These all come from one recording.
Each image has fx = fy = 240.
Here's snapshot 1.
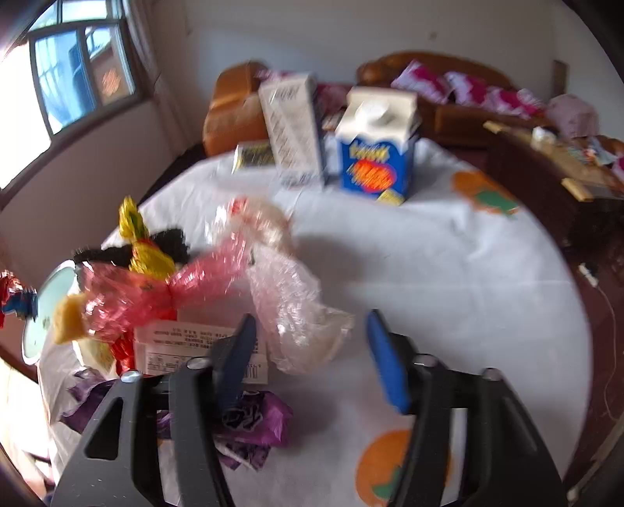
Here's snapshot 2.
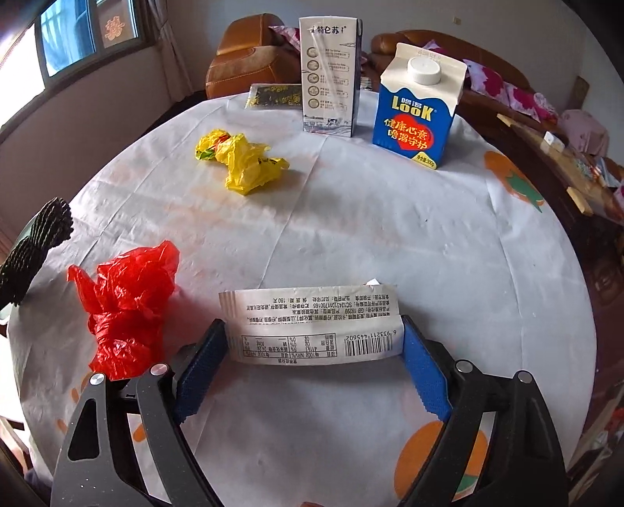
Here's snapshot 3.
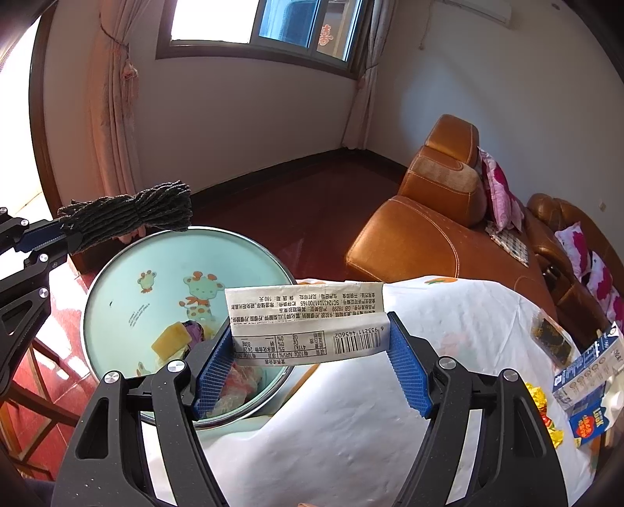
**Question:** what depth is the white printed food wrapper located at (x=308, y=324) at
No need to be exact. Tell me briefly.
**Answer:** It's roughly 0.10 m from the lens.

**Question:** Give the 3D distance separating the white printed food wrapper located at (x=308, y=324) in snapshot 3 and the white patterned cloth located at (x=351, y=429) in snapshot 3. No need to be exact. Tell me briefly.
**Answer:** Estimated: 0.09 m.

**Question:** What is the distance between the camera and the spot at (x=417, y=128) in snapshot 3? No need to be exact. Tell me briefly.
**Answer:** It's about 2.02 m away.

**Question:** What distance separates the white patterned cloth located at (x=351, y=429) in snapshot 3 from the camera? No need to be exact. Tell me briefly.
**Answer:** I'd estimate 0.13 m.

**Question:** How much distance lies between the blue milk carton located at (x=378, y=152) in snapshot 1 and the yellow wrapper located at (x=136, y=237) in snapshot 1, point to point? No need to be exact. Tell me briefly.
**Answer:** Approximately 0.23 m.

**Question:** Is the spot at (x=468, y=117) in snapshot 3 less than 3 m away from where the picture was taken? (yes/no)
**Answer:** yes

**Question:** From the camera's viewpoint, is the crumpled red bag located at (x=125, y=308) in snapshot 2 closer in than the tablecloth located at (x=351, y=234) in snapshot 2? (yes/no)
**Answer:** yes

